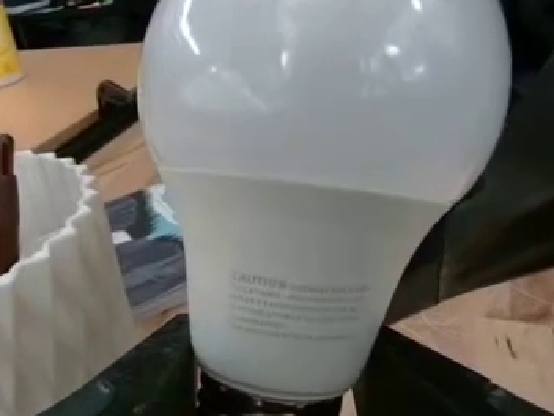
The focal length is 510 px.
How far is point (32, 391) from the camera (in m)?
0.14
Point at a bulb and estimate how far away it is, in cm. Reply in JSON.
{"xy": [325, 85], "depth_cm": 6.2}
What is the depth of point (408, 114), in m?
0.06
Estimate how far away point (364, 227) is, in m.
0.07
